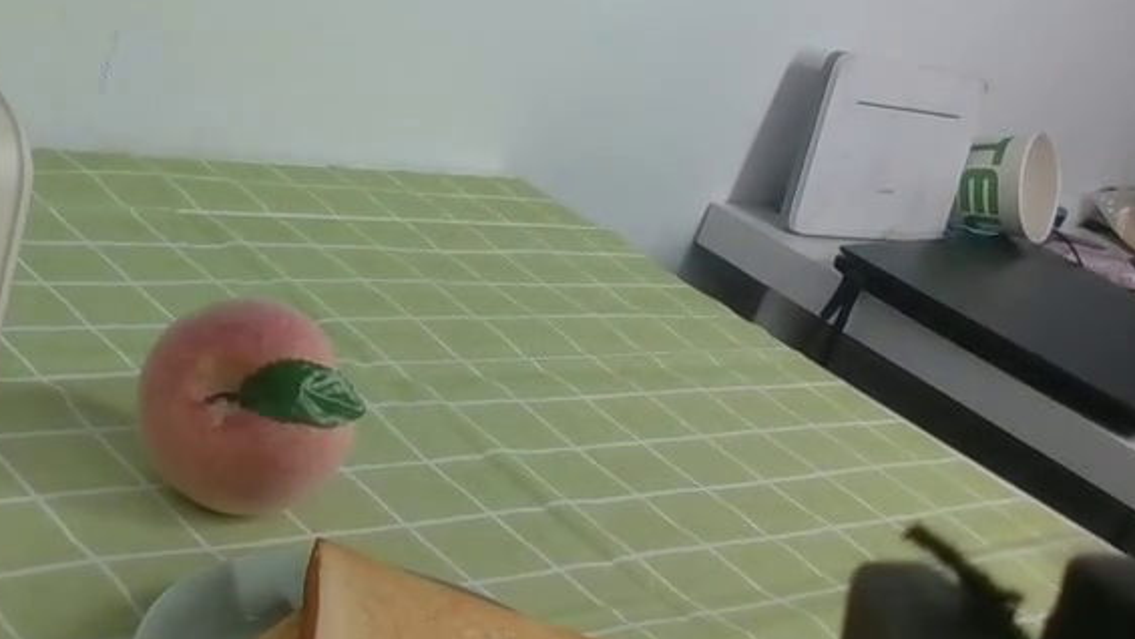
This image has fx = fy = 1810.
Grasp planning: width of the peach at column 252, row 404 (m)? 0.072 m
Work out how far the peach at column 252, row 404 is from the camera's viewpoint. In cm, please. 62.4 cm
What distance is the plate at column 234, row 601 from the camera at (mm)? 580 mm
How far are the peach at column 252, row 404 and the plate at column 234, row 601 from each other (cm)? 7.3 cm
